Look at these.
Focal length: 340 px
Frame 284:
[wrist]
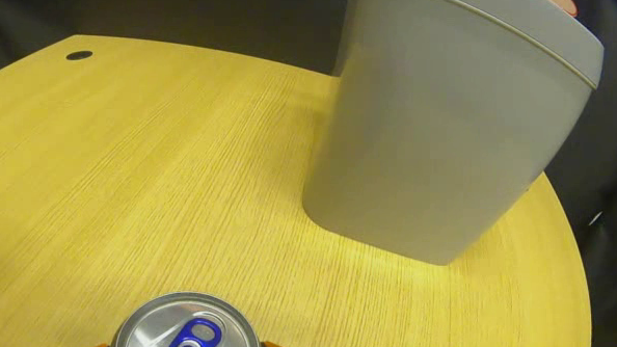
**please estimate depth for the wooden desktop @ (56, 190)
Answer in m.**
0.241 m, roughly.

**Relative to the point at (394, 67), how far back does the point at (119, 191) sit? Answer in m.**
0.057 m more distance.

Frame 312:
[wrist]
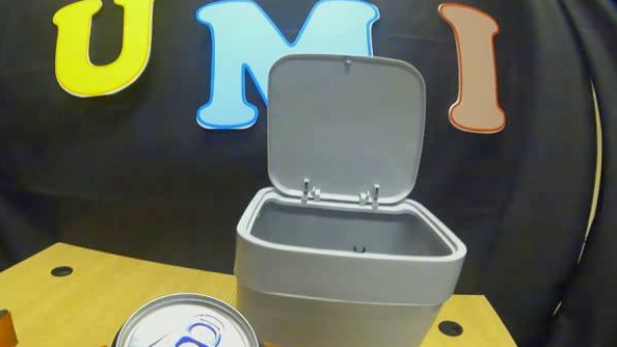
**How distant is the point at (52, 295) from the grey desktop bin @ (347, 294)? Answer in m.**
Roughly 0.563 m in a straight line.

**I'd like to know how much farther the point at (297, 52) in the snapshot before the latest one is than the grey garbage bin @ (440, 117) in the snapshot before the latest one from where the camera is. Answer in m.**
The point at (297, 52) in the snapshot before the latest one is 0.372 m farther back.

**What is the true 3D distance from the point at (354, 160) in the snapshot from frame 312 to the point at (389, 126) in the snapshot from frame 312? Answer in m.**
0.065 m

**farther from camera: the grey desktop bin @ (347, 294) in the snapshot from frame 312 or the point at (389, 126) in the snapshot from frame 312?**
The point at (389, 126) in the snapshot from frame 312, it's more distant.

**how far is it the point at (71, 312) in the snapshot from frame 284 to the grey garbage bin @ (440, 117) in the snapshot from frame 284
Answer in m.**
Just about 0.302 m.

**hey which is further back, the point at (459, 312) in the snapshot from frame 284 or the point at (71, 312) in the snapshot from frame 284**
The point at (459, 312) in the snapshot from frame 284 lies farther out.

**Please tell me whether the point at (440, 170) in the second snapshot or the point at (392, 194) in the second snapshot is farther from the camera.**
The point at (440, 170) in the second snapshot is further.

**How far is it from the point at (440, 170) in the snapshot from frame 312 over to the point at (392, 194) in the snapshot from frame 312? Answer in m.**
Around 0.265 m, point to point.

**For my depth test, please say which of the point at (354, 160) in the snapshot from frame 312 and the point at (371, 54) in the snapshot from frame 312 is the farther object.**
My answer is the point at (371, 54) in the snapshot from frame 312.

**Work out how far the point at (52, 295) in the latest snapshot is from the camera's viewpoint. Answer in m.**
The camera is 0.444 m from the point at (52, 295) in the latest snapshot.

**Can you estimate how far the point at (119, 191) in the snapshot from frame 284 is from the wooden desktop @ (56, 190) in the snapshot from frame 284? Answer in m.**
Just about 0.064 m.

